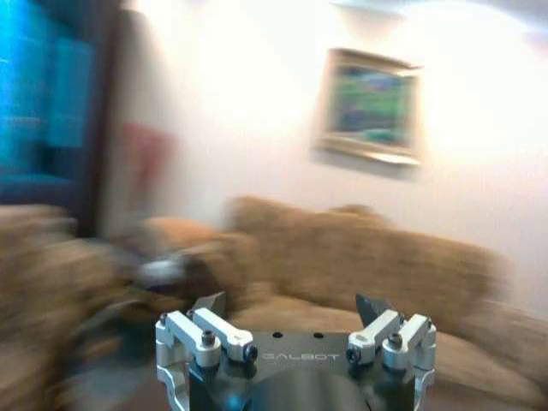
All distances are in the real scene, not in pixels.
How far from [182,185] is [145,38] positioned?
2.185 ft

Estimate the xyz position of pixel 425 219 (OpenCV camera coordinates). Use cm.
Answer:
(79.0, 4.8, 148.1)

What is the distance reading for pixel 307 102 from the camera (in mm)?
1539

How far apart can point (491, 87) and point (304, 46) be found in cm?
100.4

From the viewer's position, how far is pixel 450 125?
1.47 meters

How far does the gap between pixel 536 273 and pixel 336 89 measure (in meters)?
1.27

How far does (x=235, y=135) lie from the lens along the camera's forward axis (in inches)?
62.06

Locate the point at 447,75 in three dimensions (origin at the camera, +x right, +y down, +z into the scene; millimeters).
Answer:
(897, -526, 1466)

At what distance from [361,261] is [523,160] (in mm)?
1006

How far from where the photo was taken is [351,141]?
149.6 centimetres

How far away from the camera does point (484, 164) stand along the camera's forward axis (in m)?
1.47

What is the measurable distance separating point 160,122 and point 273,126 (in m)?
0.65

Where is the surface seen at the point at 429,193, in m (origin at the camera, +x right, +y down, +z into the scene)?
(0.803, -0.059, 1.471)

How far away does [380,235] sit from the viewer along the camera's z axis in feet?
4.12

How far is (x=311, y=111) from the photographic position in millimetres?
1533

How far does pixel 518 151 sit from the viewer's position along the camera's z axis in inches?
57.24

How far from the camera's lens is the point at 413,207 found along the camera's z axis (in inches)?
58.34

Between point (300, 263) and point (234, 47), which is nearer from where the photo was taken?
point (300, 263)

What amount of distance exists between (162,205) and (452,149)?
1.62 meters

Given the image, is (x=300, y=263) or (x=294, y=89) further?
(x=294, y=89)

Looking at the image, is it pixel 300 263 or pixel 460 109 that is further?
pixel 460 109
